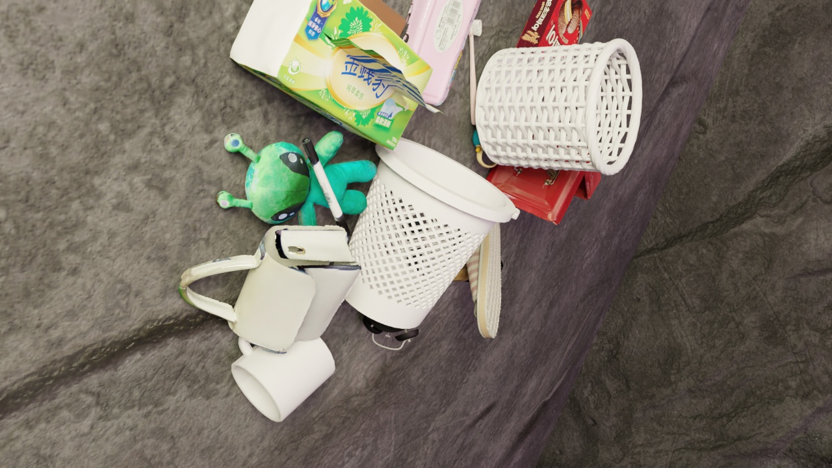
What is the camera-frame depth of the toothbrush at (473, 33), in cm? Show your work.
Edges: (478, 19), (471, 124)
True size across the view ≈ 15.6 cm
Size in pixels = sqrt((478 - 471)^2 + (124 - 19)^2) = 105 px
Focal length ≈ 600 px
Depth = focal length * true size / size in pixels = 600 * 15.6 / 105 = 89.1 cm
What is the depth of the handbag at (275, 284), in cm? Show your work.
Edges: (179, 282), (354, 282)
True size across the view ≈ 18.8 cm
Size in pixels = 354 - 179 = 175 px
Depth = focal length * true size / size in pixels = 600 * 18.8 / 175 = 64.5 cm
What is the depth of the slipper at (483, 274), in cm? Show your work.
Edges: (494, 224), (494, 337)
True size across the view ≈ 20.5 cm
Size in pixels = 337 - 224 = 113 px
Depth = focal length * true size / size in pixels = 600 * 20.5 / 113 = 108.8 cm
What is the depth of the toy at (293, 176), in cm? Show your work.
Edges: (215, 196), (366, 196)
True size across the view ≈ 16.4 cm
Size in pixels = 366 - 215 = 151 px
Depth = focal length * true size / size in pixels = 600 * 16.4 / 151 = 65.2 cm
